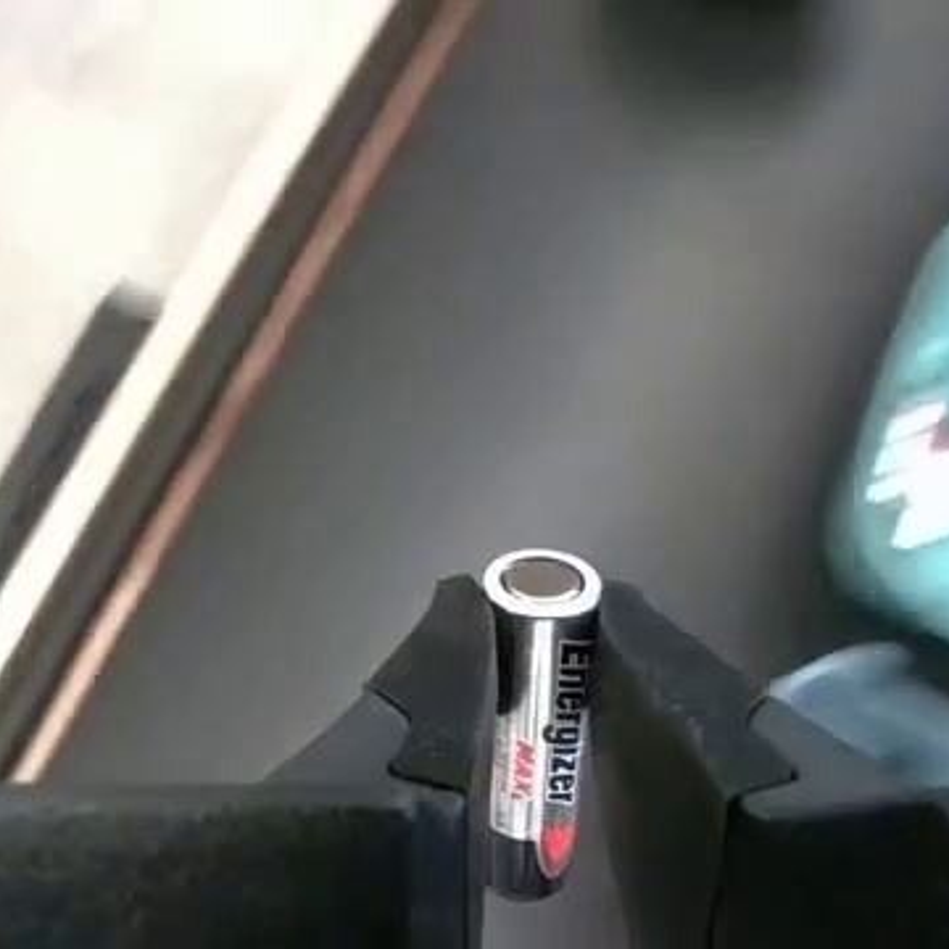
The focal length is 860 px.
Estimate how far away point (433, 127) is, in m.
0.39
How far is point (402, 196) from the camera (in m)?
0.38
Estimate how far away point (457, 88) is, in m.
0.39
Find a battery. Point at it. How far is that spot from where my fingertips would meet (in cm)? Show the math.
Where the fingertips would meet: pixel (540, 632), depth ~ 11.0 cm
Battery: pixel (539, 581), depth ~ 10.4 cm
Forward = object depth - fingertip depth = 10.4 - 11.0 = -0.6 cm
Right of the fingertips ~ -0.1 cm
Down from the fingertips ~ -0.7 cm
Distance = sqrt(forward**2 + right**2 + down**2) = sqrt((-0.6)**2 + (-0.1)**2 + (-0.7)**2) = 0.9 cm
